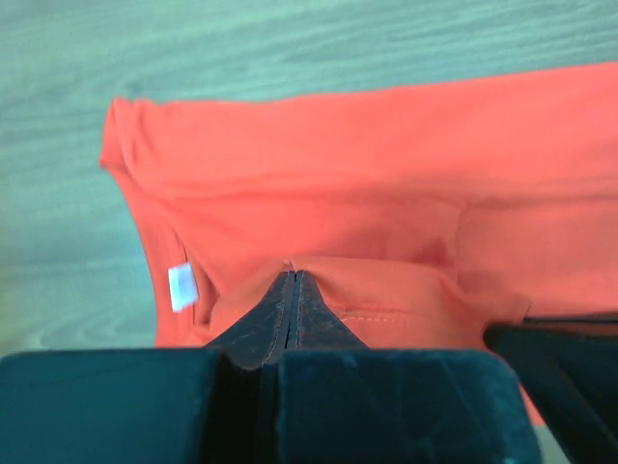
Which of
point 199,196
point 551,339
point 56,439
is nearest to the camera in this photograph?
point 56,439

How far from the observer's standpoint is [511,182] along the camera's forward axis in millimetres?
262

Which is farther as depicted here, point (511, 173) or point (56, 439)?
point (511, 173)

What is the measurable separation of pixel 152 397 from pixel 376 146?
0.821 feet

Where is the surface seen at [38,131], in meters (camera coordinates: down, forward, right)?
(-0.076, 0.268, -0.196)

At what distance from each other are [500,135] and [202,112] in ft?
0.68

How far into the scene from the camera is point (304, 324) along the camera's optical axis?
9.1 cm

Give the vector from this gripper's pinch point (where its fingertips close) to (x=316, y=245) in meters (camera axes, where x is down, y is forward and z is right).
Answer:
(-0.011, 0.109, 0.009)

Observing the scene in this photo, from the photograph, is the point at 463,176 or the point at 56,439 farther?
the point at 463,176

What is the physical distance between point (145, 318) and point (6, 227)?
0.12m

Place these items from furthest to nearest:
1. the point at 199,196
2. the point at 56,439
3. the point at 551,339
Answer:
the point at 199,196
the point at 551,339
the point at 56,439

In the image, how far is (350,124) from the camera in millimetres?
262

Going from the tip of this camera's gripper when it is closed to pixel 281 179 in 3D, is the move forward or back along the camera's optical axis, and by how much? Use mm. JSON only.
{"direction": "forward", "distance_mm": 106}

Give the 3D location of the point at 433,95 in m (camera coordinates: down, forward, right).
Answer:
(-0.098, 0.261, 0.084)

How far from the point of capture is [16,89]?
0.27 metres

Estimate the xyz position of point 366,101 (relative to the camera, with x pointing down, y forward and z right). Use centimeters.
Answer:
(-9.4, 26.1, 3.8)

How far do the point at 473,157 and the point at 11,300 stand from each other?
349 mm

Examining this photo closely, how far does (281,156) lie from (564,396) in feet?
0.66

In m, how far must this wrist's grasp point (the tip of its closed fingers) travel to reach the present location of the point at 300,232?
0.11

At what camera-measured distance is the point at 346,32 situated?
10.24 inches

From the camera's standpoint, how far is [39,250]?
0.27 metres

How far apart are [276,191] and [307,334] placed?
181mm

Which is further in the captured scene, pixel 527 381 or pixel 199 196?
pixel 199 196

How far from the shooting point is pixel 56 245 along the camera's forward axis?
10.68 inches

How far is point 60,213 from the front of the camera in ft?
0.89

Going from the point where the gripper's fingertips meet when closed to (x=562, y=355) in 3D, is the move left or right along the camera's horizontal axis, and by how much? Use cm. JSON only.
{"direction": "right", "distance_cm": 10.8}

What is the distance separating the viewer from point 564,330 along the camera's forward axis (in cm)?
15.2
